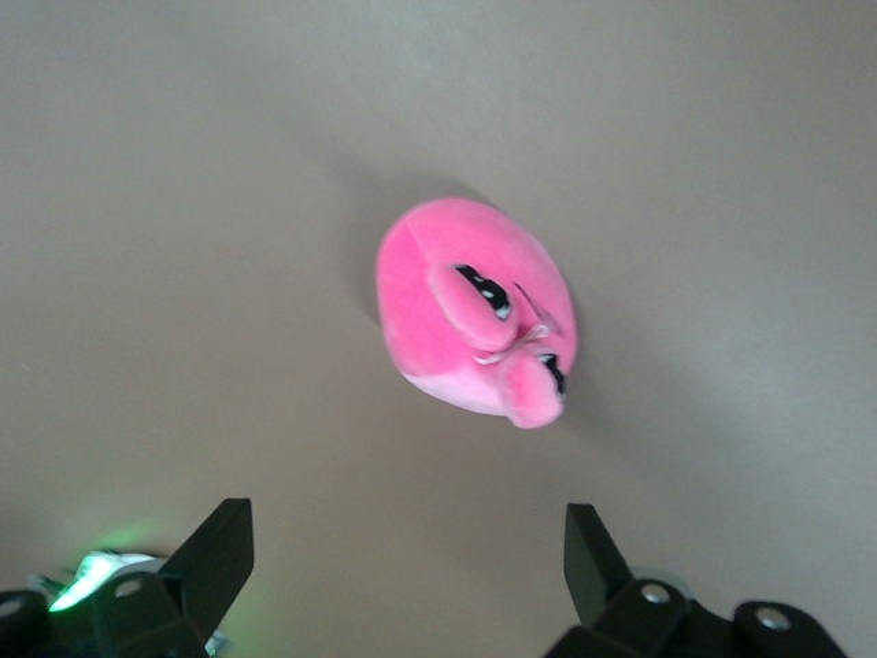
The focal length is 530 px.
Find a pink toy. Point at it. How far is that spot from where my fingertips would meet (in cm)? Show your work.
Where the fingertips would meet: at (409, 535), depth ≈ 16.4 cm
Pink toy: at (473, 298), depth ≈ 30.9 cm
Ahead = object depth - fingertip depth = 30.9 - 16.4 = 14.5 cm
Right of the fingertips ≈ 2.8 cm
Down from the fingertips ≈ -8.4 cm
Total distance = √(ahead² + right² + down²) = √(14.5² + 2.8² + (-8.4)²) = 17.0 cm
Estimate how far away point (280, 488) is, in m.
0.570
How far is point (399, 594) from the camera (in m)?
0.582
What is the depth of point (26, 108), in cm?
50.2
